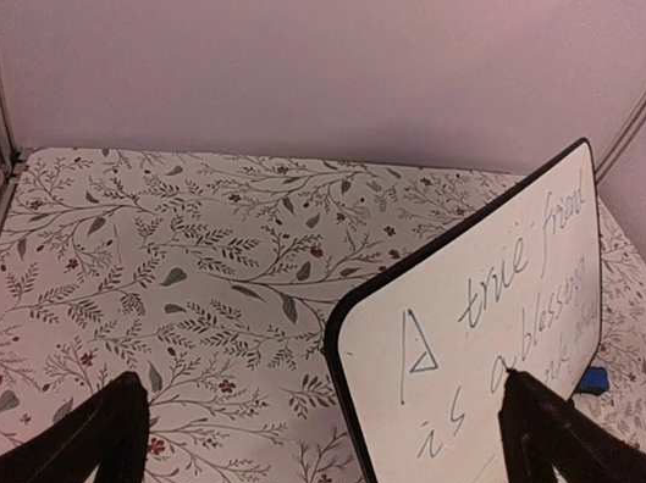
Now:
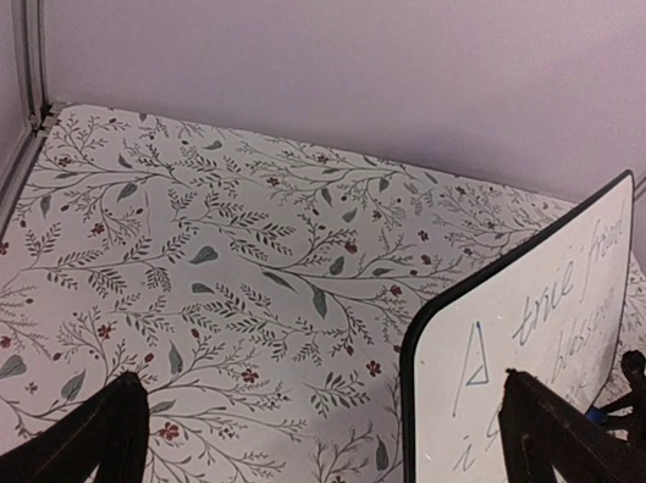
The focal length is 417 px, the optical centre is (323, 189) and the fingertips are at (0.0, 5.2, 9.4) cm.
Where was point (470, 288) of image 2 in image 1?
[392, 277]
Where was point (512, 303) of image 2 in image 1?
[450, 287]
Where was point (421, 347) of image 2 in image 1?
[344, 339]
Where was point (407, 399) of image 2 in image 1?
[340, 390]
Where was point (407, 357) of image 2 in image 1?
[330, 350]
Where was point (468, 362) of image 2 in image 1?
[407, 350]
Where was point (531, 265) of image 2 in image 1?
[468, 247]
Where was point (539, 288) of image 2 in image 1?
[482, 269]
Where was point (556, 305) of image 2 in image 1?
[509, 283]
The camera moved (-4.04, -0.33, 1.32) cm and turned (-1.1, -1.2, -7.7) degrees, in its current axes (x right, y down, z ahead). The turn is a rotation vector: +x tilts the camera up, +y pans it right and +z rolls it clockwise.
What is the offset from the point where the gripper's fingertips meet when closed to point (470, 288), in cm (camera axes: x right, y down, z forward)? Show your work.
Match in image 1: (392, 277)
Lens distortion: too large to triangulate
Estimated depth ~ 20.0 cm
Right of the camera ~ 7.5 cm
Down from the camera ~ 5.0 cm
From the fingertips = (right, down, depth) - fingertips = (7.5, 5.0, 20.0) - (0.0, 5.2, 9.4) = (7.5, -0.2, 10.6) cm
Would the fingertips close on that exact spot? no
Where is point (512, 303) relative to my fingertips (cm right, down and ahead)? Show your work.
Match in image 1: (450, 287)
Lens distortion: too large to triangulate
Estimated depth ~ 22.9 cm
Right of the camera ~ 11.5 cm
Down from the camera ~ 6.9 cm
From the fingertips = (right, down, depth) - fingertips = (11.5, 6.9, 22.9) - (0.0, 5.2, 9.4) = (11.5, 1.7, 13.5) cm
Would the fingertips close on that exact spot? no
